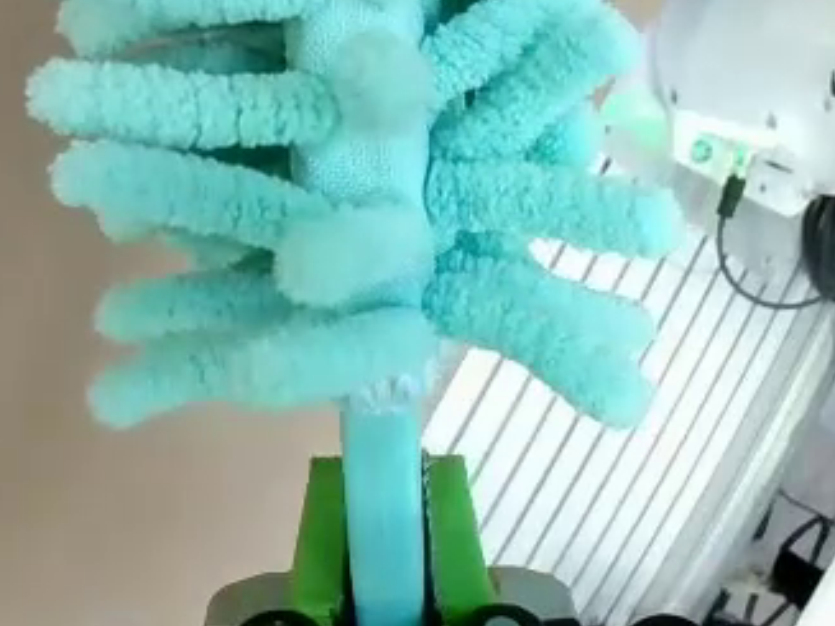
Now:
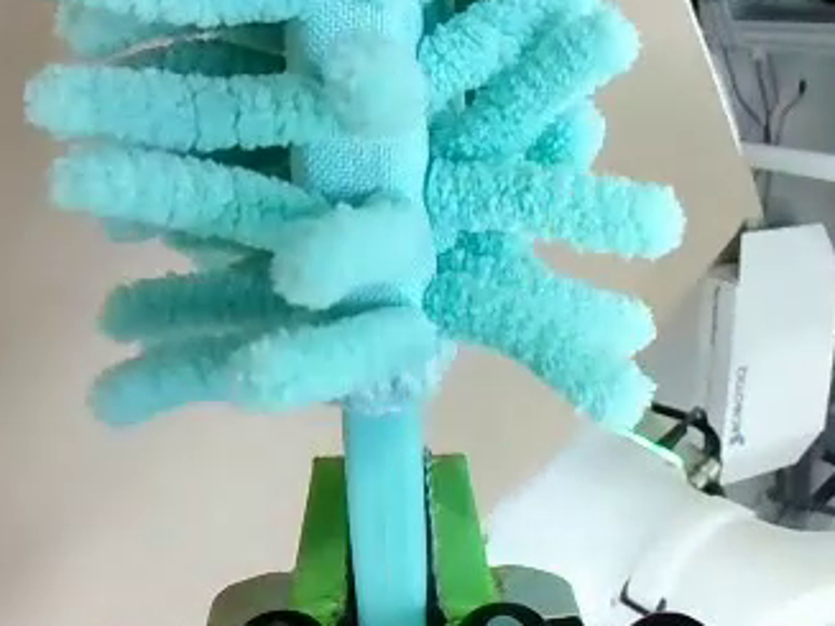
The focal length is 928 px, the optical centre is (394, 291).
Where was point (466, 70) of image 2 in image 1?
moved
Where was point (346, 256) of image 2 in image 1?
moved
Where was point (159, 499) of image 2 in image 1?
hidden
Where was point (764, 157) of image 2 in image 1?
out of view
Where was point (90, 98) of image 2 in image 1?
moved
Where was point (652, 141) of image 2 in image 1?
out of view
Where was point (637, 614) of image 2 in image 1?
out of view
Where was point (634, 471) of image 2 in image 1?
out of view
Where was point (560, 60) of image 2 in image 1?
moved
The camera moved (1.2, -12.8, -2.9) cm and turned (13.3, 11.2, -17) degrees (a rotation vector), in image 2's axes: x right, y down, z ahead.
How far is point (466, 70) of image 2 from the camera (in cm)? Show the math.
Same point in image 1: it moved, so can't triangulate
Estimated depth ≈ 10.0 cm
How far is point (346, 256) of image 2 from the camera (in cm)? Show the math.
Same point in image 1: it moved, so can't triangulate
Estimated depth ≈ 9.2 cm
